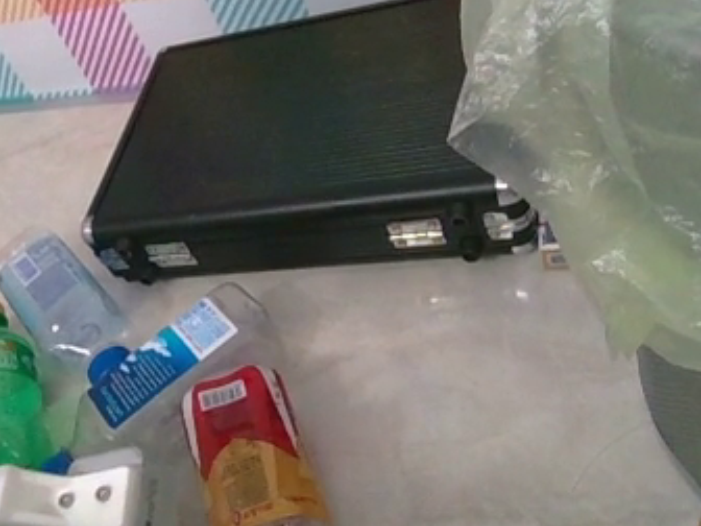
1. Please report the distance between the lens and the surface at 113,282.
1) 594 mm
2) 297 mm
1)
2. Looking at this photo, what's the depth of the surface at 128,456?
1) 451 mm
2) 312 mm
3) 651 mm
2)
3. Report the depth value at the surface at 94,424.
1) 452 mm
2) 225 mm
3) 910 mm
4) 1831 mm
1)
